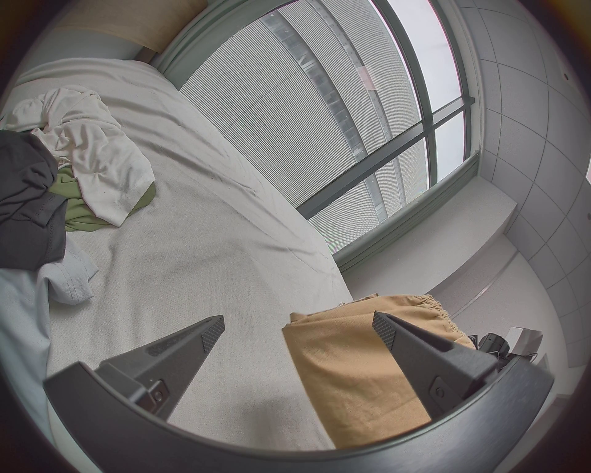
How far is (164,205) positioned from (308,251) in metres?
0.686

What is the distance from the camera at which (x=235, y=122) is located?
0.869 m

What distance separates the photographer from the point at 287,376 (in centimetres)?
24.0

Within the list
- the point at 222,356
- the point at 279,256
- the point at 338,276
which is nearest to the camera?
the point at 222,356

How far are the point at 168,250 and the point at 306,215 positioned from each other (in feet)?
4.160

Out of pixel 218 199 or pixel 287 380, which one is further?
pixel 218 199

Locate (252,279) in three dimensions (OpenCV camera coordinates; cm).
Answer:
(-9.5, 9.6, 34.4)

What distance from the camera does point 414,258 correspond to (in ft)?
5.359

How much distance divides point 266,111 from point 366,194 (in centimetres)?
113.2

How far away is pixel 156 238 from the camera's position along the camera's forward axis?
197 mm

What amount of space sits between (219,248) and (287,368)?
27.6 cm

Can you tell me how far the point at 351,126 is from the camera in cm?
107.7

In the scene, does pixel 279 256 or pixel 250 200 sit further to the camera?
pixel 250 200

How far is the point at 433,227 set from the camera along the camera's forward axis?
162.4 cm

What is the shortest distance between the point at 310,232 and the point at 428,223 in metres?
1.656

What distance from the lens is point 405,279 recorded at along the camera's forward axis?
1.602 metres

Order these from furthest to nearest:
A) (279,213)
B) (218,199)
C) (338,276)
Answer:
(338,276) > (279,213) > (218,199)

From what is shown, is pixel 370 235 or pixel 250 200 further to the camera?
pixel 370 235

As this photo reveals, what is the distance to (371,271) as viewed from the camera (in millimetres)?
1870

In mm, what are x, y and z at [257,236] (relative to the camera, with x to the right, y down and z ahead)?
(-113, 2, 467)

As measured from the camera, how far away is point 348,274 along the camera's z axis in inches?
78.89

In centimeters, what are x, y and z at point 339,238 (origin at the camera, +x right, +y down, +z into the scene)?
(50.0, 2.7, 174.1)

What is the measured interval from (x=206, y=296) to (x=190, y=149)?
447 millimetres
